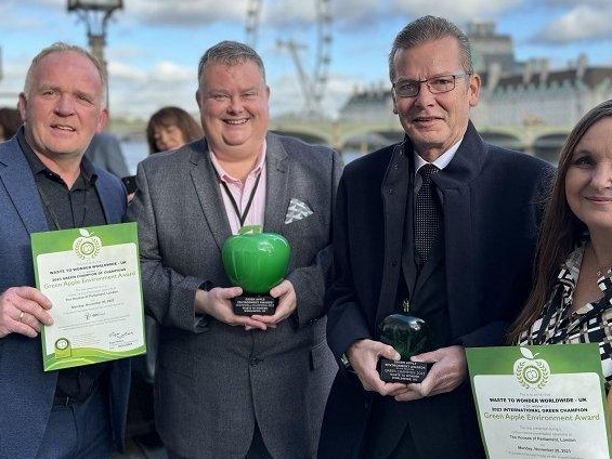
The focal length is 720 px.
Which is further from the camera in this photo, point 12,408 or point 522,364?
point 12,408

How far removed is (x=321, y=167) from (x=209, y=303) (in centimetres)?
61

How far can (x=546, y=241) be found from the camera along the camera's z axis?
5.46 ft

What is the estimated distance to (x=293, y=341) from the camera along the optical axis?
2.22 m

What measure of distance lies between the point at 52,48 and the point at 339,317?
1078mm

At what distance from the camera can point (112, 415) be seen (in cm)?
218

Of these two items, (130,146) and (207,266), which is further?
(130,146)

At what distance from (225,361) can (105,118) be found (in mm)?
832

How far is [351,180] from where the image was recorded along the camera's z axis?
2080 millimetres

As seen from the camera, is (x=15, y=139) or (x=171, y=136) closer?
(x=15, y=139)

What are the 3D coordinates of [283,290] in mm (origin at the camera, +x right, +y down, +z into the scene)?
(-63, 170, 2010)

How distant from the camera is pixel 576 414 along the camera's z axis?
137cm

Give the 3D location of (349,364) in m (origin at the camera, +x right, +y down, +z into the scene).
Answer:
(0.11, 0.35, 1.89)

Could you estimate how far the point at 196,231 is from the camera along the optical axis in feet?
7.21

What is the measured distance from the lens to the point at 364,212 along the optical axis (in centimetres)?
200

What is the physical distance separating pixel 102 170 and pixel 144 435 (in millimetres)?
1975

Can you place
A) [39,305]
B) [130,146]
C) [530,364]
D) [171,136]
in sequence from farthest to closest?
[130,146] > [171,136] > [39,305] > [530,364]

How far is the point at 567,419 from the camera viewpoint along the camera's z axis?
4.55 ft

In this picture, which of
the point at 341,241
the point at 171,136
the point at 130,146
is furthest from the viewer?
the point at 130,146

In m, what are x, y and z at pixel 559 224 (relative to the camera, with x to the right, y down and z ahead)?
(0.58, -0.01, 1.64)

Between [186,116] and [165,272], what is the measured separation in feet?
7.00

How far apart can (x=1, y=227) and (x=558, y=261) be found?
55.3 inches

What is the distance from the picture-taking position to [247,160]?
7.43 feet
